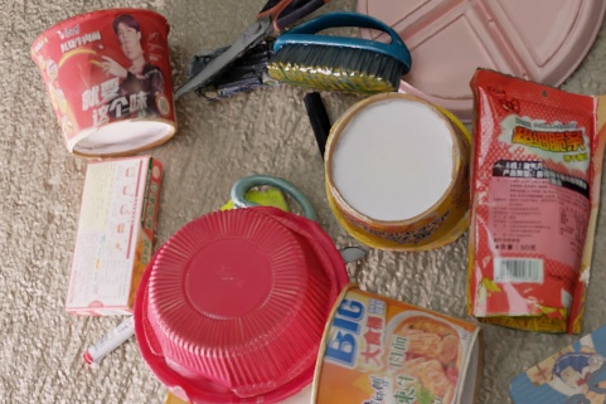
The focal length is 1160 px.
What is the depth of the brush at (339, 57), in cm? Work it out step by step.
Edges: (272, 45), (411, 57)
Actual size across the line of sight ≈ 12.6 cm
Size in pixels = √((411 − 272)² + (57 − 45)²) = 140 px
Distance from the camera = focal length × actual size ÷ size in pixels = 1160 × 12.6 ÷ 140 = 104.4 cm
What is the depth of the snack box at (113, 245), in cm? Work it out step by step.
Edges: (127, 157), (103, 315)
Actual size across the line of sight ≈ 15.6 cm
Size in pixels = √((127 − 103)² + (315 − 157)²) = 160 px
Distance from the camera = focal length × actual size ÷ size in pixels = 1160 × 15.6 ÷ 160 = 113.1 cm
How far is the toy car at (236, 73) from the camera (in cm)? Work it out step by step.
Edges: (188, 71), (271, 51)
Actual size across the line of sight ≈ 8.3 cm
Size in pixels = √((271 − 188)² + (71 − 51)²) = 85 px
Distance from the camera = focal length × actual size ÷ size in pixels = 1160 × 8.3 ÷ 85 = 113.3 cm
